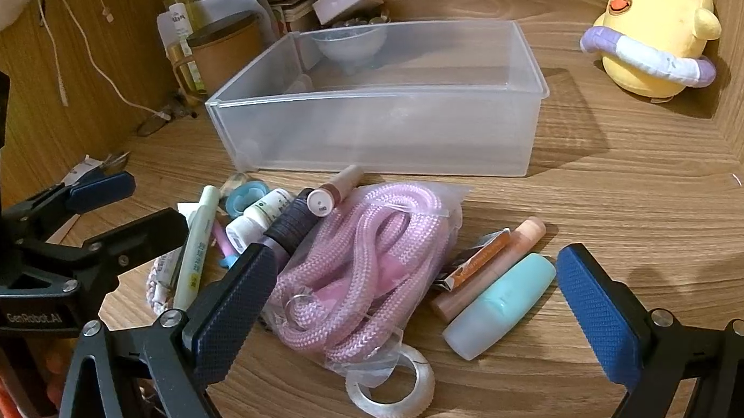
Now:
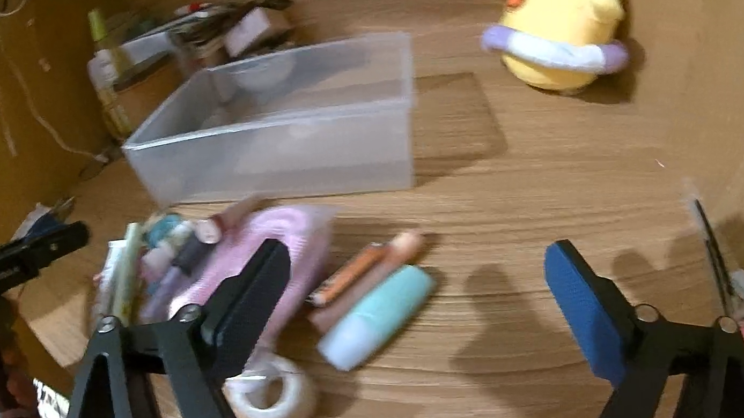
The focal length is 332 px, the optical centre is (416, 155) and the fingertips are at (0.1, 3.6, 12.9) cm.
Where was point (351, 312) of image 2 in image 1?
[479, 298]
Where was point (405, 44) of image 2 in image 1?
[515, 33]
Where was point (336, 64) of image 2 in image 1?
[427, 43]
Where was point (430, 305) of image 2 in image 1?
[550, 295]
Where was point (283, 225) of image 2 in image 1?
[407, 202]
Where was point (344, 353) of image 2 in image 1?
[468, 341]
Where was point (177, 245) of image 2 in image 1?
[270, 215]
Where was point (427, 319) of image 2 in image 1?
[547, 309]
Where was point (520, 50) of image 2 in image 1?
[626, 54]
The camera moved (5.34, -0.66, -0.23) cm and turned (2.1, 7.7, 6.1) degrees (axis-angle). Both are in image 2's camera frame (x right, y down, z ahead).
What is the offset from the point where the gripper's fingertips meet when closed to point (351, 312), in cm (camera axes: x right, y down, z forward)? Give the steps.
In image 1: (479, 298)
Lens distortion: too large to triangulate
Estimated depth ~ 15.8 cm
Right of the camera ~ -3.4 cm
Down from the camera ~ 8.3 cm
From the fingertips = (right, down, depth) - fingertips = (-3.4, 8.3, 15.8) - (0.1, 3.6, 12.9) = (-3.5, 4.7, 2.9) cm
Between the fingers? no
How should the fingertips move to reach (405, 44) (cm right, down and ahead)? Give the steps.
In image 1: (515, 33)
Lens distortion: too large to triangulate
Estimated depth ~ 30.8 cm
Right of the camera ~ -1.0 cm
Down from the camera ~ -10.7 cm
From the fingertips = (right, down, depth) - fingertips = (-1.0, -10.7, 30.8) - (0.1, 3.6, 12.9) = (-1.1, -14.3, 17.9) cm
Between the fingers? no
